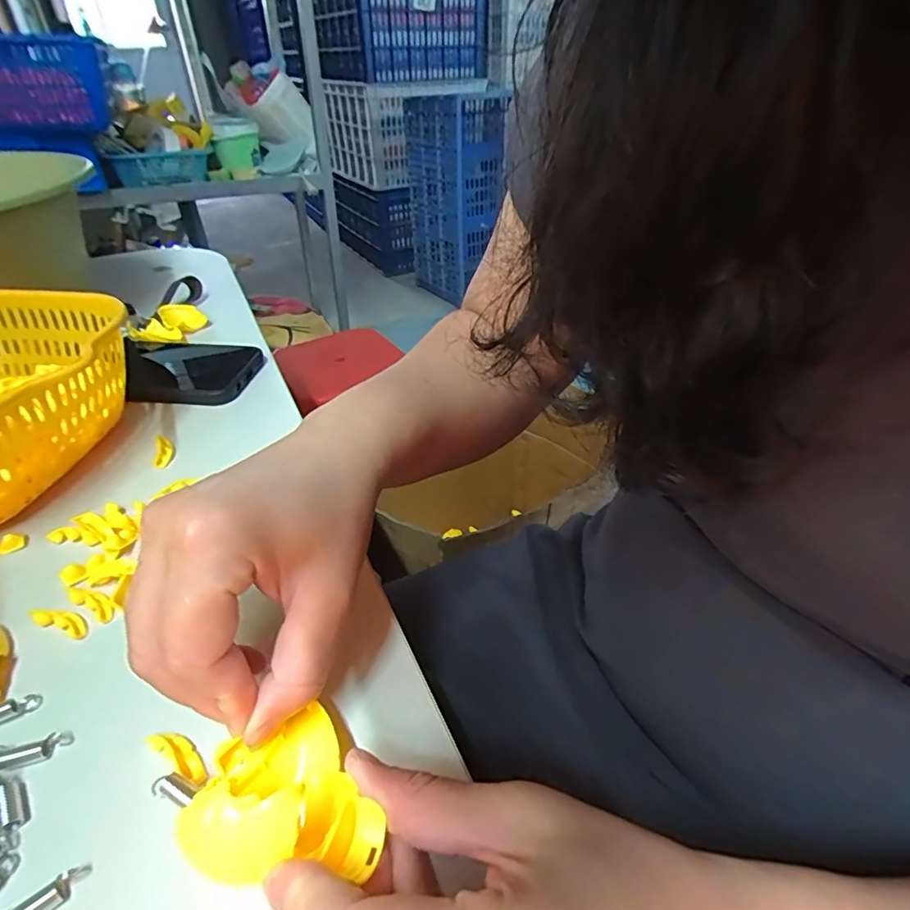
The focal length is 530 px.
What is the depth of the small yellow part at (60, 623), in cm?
25.3
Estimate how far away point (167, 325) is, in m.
0.495
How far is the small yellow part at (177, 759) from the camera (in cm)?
20.2
